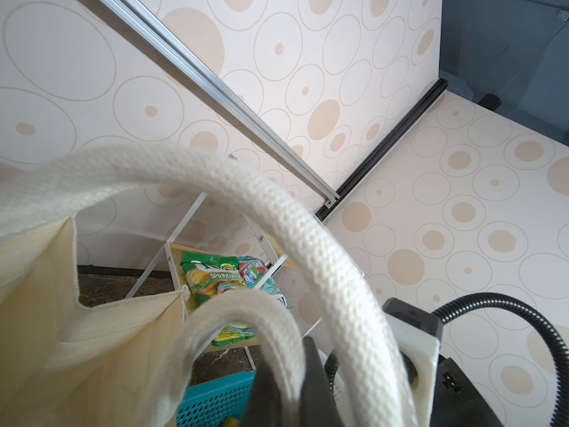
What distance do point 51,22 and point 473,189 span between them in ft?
3.149

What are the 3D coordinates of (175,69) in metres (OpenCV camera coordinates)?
(-0.173, -0.213, 0.379)

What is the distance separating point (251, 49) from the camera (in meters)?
0.419

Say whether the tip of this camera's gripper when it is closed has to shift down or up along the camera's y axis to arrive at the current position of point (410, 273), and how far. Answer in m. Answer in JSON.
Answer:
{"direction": "down", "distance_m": 0.124}

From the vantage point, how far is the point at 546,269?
23.58 inches

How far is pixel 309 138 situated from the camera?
0.641 meters

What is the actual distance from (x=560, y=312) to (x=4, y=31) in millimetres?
1112

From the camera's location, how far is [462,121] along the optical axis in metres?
0.768

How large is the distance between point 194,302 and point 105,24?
0.375 meters

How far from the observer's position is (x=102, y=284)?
1.567ft

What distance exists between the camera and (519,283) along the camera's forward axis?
0.618 metres

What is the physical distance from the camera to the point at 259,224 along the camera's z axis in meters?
0.067

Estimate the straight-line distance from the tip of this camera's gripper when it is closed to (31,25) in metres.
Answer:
0.426

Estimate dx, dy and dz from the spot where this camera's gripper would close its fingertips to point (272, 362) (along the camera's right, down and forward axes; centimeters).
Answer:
(-0.4, -1.0, -2.3)

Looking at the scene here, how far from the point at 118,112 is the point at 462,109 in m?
0.952

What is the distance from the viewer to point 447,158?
2.511ft

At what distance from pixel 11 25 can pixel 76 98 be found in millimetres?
83

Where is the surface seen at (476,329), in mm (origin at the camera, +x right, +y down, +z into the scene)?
(523, 294, 640)

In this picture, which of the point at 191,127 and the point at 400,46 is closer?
the point at 191,127

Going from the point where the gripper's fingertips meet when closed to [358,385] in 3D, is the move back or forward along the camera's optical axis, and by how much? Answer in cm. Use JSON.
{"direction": "back", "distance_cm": 3.3}

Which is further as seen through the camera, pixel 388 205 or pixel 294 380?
pixel 388 205

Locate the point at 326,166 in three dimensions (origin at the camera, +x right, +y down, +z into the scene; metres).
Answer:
(0.137, -0.142, 0.770)

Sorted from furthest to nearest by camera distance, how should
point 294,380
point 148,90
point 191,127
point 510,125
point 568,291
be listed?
point 510,125 → point 568,291 → point 191,127 → point 148,90 → point 294,380

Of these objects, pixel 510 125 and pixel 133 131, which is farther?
pixel 510 125

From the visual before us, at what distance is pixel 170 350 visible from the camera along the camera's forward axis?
92 millimetres

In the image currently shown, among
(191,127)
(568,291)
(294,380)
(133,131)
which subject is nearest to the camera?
(294,380)

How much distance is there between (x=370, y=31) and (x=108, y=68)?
0.514 m
